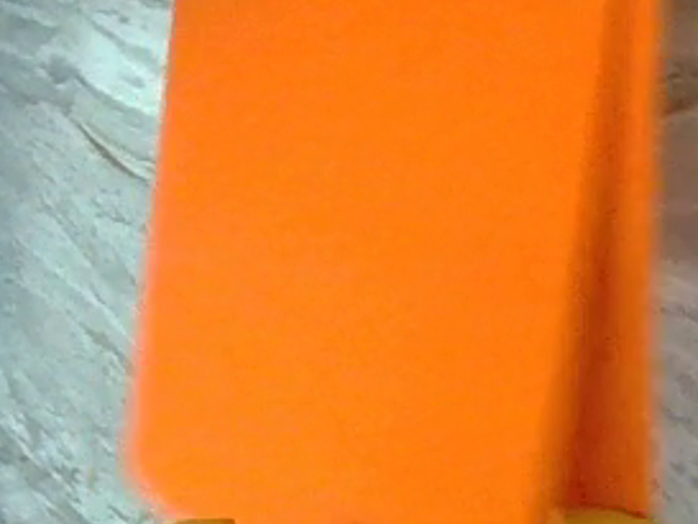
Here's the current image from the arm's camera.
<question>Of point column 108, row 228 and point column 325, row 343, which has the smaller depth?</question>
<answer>point column 325, row 343</answer>
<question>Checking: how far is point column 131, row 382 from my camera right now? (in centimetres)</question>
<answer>24.7 centimeters</answer>
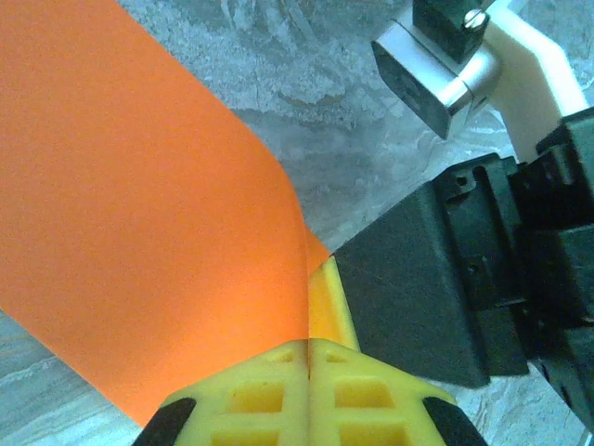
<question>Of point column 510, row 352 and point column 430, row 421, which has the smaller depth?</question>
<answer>point column 430, row 421</answer>
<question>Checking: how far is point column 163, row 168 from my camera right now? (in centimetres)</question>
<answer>13.9 centimeters</answer>
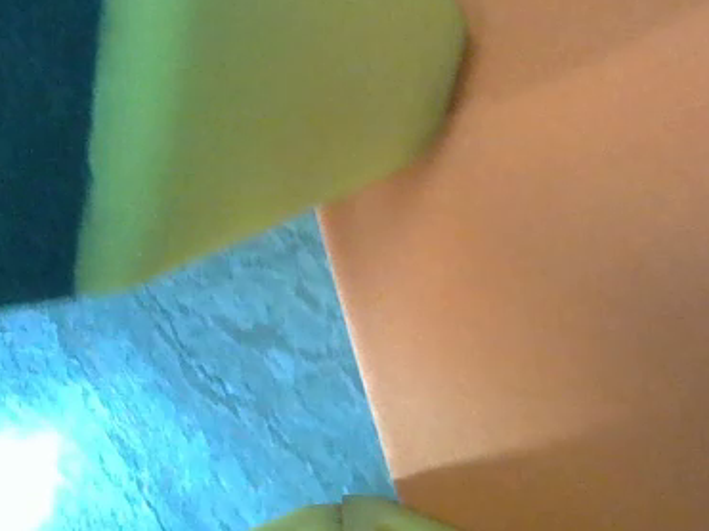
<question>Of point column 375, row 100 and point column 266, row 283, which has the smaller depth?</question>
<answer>point column 375, row 100</answer>
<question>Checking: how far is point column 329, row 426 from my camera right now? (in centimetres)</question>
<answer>9.6 centimeters</answer>
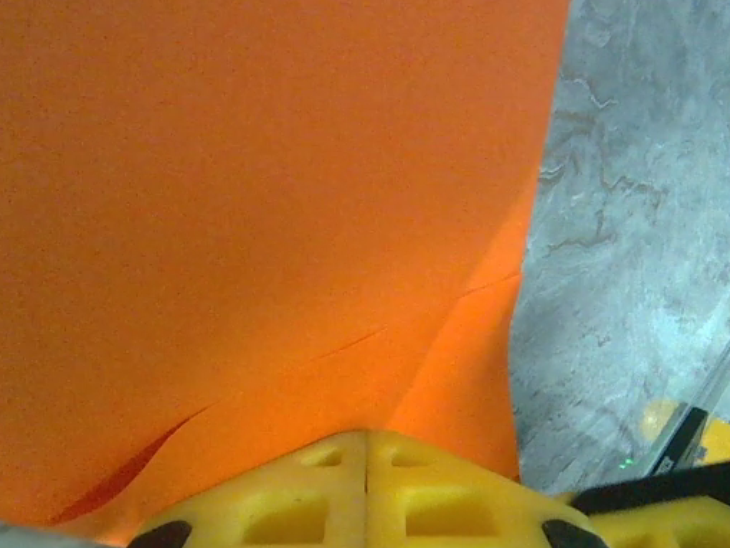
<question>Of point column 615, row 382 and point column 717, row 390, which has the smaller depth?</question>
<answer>point column 615, row 382</answer>
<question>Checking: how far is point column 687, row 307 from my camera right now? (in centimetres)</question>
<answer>28.5 centimeters</answer>
